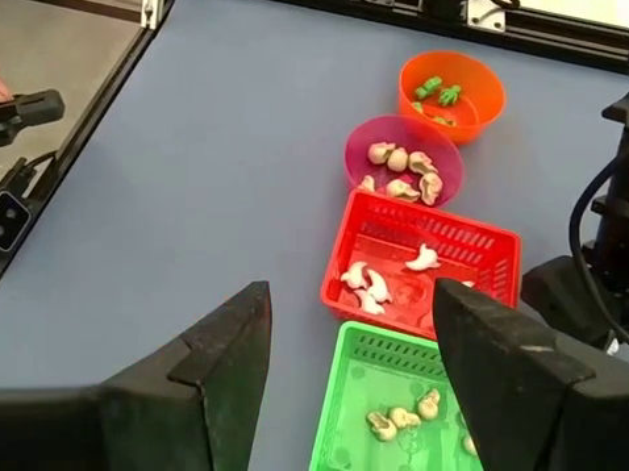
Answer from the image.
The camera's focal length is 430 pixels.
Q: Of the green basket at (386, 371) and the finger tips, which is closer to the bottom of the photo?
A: the green basket at (386, 371)
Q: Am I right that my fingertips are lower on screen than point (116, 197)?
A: yes
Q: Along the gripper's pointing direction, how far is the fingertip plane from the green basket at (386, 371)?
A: 19.9 cm
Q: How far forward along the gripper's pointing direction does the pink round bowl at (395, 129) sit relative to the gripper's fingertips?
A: 36.4 cm
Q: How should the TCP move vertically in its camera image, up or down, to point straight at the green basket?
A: down
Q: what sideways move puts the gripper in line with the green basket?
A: right 5.1 cm
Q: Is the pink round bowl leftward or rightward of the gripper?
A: right
